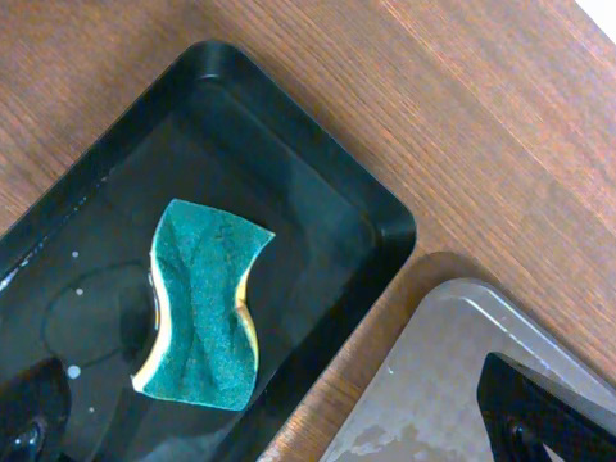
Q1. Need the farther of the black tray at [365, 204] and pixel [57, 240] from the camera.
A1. The black tray at [365, 204]

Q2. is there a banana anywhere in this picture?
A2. no, there's no banana in view.

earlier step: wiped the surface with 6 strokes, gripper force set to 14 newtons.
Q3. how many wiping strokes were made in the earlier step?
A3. 6 strokes were made in the earlier step.

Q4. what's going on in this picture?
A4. a green sponge with a pale yellowish underside sits in a wet black tray on a wooden surface, with a grey metal tray next to it and dark gripper parts at the bottom edge.

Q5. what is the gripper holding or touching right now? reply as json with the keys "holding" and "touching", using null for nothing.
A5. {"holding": null, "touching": null}

